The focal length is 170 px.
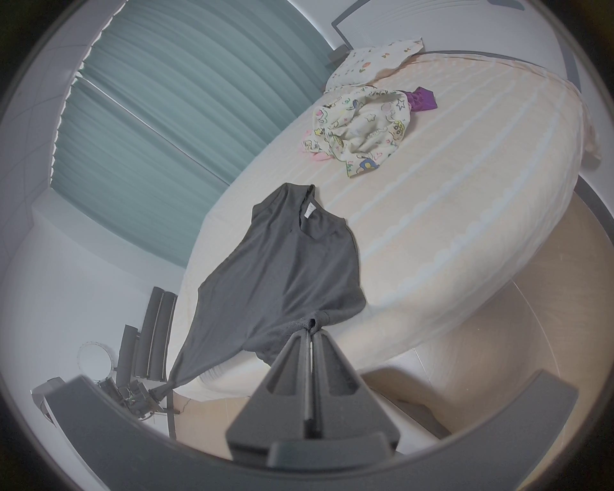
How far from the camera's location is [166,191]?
1474 mm

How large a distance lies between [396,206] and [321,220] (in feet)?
0.49

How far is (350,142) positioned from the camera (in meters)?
0.30

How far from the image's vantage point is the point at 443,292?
0.16 meters

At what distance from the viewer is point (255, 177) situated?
0.88 meters

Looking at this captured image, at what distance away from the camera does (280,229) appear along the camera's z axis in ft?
1.34

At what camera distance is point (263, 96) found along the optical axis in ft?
3.80

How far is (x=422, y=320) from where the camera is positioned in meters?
0.18

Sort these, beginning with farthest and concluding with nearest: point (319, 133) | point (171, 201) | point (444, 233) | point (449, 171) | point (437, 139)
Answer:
1. point (171, 201)
2. point (319, 133)
3. point (437, 139)
4. point (449, 171)
5. point (444, 233)

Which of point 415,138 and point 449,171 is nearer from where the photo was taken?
point 449,171

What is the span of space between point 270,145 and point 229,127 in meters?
0.59

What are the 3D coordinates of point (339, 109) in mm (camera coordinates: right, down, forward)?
(79, -330, 329)

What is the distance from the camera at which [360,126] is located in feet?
0.95

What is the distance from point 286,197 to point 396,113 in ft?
1.16

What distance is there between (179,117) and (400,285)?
197.2 cm

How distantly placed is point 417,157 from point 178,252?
2819mm

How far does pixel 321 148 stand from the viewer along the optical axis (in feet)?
1.36

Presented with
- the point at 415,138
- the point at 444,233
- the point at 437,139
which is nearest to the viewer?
the point at 444,233

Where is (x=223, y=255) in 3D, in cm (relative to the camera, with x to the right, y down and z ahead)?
(-33.3, 4.1, 62.0)

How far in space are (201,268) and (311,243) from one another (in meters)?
0.71

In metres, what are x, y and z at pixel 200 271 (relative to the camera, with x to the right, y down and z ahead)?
(-0.548, 0.136, 0.757)

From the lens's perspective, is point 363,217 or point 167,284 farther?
point 167,284
